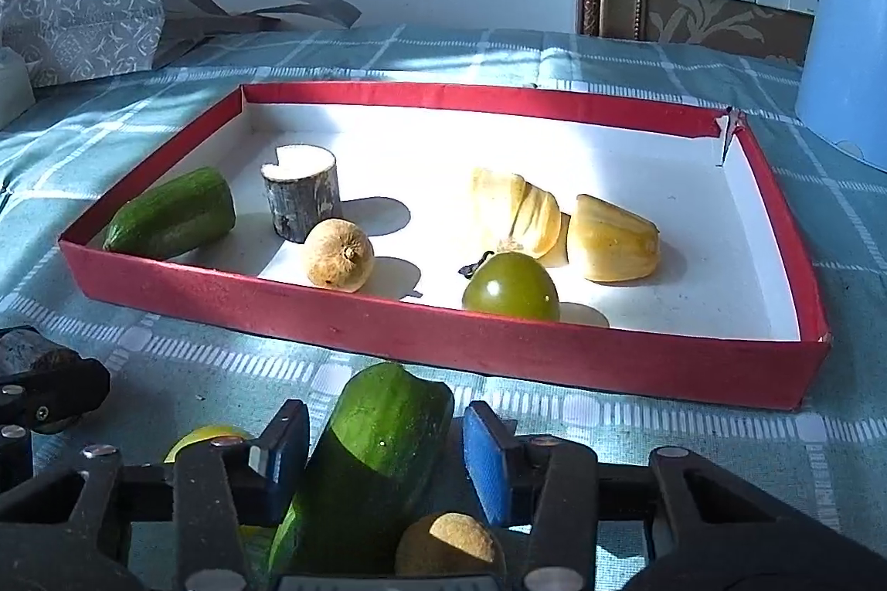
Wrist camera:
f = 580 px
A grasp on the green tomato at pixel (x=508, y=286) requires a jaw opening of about 0.029 metres.
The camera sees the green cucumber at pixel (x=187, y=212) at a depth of 0.241 metres.
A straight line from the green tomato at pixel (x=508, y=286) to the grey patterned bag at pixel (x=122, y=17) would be 0.518 metres long.
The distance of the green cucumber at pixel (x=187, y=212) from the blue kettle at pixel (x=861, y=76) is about 0.456 metres.
